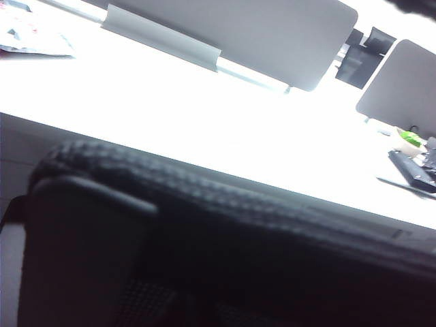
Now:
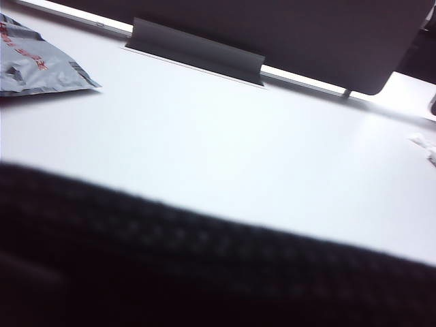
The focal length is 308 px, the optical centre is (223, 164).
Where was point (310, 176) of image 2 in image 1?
[247, 137]
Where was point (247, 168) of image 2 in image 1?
[200, 125]
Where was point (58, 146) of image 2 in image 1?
[54, 91]
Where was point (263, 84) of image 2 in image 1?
[217, 71]
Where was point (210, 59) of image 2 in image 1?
[173, 46]
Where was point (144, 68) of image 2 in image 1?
[117, 46]
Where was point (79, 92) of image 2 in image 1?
[64, 57]
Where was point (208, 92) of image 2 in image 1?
[171, 71]
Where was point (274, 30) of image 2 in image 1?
[229, 28]
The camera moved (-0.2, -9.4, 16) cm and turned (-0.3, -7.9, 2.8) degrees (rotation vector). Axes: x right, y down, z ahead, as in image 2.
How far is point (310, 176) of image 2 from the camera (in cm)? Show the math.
Match in image 1: (247, 137)
Lens distortion: small
Without the rotation = (247, 137) rotated by (0.3, 7.9, -2.8) degrees = (289, 133)
Shift in y = 133 - 176 = -43 px
Pixels from centre = 133 - 164 = -31 px
Depth = (focal length * move down - pixels from centre * move ahead) / shift = (308 * (-9.4) - (-31) * 16) / (-43) = (-2895.2 - (-496)) / (-43) = -2399.2 / (-43) = 55.8 cm
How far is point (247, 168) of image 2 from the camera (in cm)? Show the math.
Match in image 1: (200, 125)
Lens distortion: small
Without the rotation = (200, 125) rotated by (0.3, 7.9, -2.8) degrees = (241, 124)
Shift in y = 124 - 168 = -44 px
Pixels from centre = 124 - 164 = -40 px
Depth = (focal length * move down - pixels from centre * move ahead) / shift = (308 * (-9.4) - (-40) * 16) / (-44) = (-2895.2 - (-640)) / (-44) = -2255.2 / (-44) = 51.3 cm
